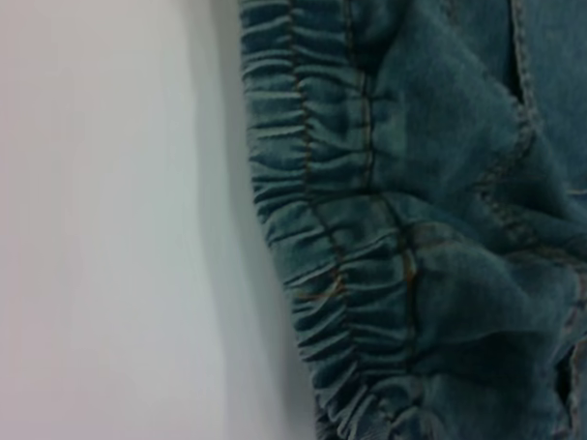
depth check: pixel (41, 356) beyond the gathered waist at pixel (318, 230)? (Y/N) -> N
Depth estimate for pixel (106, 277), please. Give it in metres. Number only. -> 0.169
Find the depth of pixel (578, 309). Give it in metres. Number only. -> 0.212
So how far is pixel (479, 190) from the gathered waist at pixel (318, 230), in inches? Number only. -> 2.8
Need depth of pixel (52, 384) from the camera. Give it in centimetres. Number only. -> 16.0
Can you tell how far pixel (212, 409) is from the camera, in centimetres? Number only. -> 18.0
